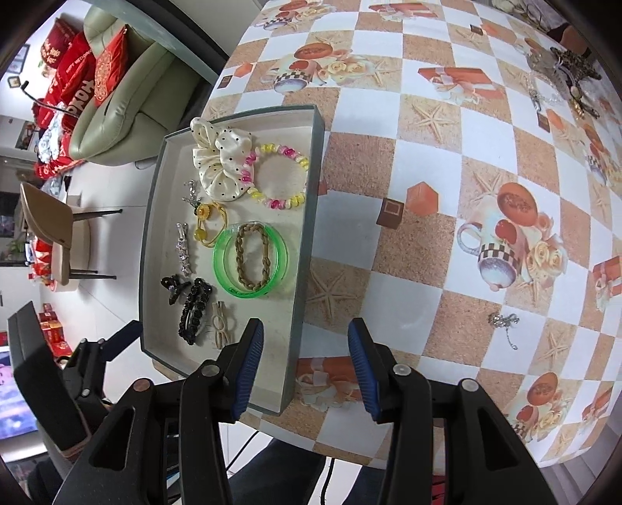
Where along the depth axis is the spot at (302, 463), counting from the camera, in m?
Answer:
0.291
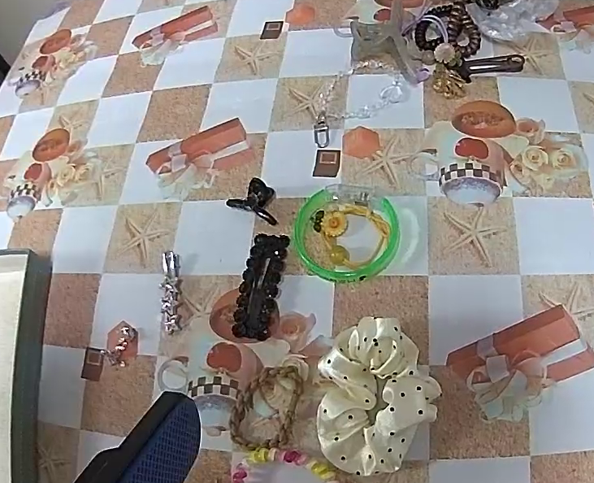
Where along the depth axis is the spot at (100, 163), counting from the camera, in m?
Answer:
0.455
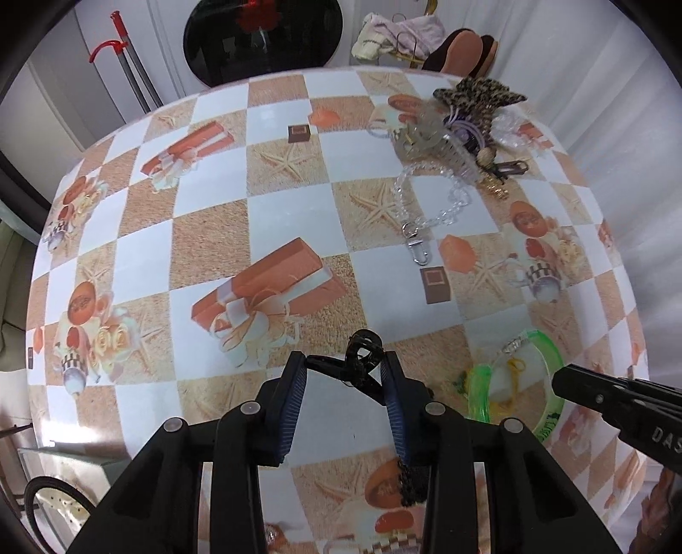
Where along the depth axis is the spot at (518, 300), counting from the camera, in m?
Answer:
0.176
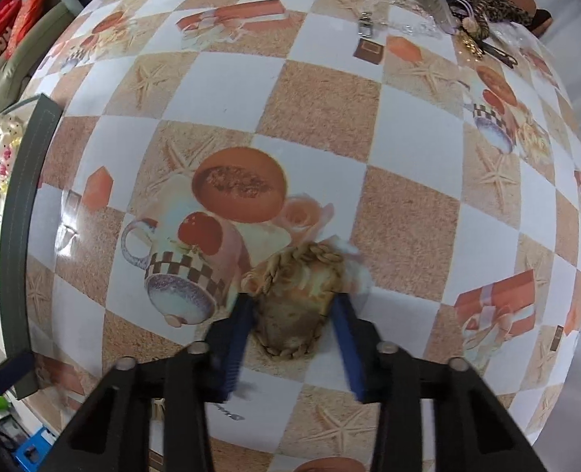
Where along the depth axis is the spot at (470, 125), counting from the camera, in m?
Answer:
0.135
